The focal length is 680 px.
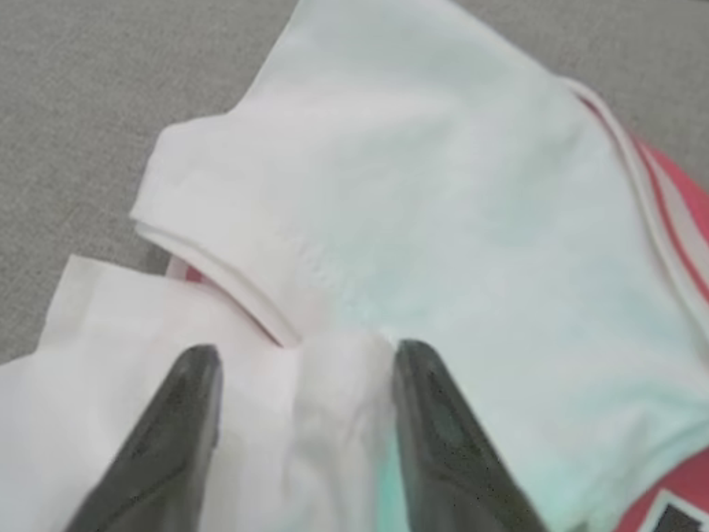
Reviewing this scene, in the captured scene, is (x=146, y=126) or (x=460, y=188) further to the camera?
(x=146, y=126)

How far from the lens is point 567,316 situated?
0.446 ft

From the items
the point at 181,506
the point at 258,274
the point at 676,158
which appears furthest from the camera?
the point at 676,158

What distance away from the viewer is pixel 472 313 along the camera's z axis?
0.142m

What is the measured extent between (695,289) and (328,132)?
0.274 ft

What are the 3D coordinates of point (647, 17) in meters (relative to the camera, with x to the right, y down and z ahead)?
(0.099, -0.084, 0.241)

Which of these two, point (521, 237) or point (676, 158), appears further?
point (676, 158)

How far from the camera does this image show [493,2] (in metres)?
0.248

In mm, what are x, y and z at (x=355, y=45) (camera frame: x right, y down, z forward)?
(0, -53, 166)

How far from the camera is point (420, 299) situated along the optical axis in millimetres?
144

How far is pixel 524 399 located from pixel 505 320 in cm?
1.8

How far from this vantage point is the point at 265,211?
14.9cm

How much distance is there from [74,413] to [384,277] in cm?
6.9

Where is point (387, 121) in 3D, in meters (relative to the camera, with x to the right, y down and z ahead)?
(0.007, -0.033, 0.158)

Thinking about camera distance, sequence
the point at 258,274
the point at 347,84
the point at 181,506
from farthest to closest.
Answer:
the point at 347,84, the point at 258,274, the point at 181,506

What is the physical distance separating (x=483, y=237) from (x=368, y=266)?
0.026m

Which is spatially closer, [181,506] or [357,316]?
[181,506]

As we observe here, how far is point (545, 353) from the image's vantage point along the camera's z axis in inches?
5.24

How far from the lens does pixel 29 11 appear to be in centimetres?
24.6

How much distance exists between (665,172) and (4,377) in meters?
0.146

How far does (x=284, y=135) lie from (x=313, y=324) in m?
0.050

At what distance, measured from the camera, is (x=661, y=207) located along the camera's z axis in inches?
5.70

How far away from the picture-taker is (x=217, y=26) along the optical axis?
233 mm
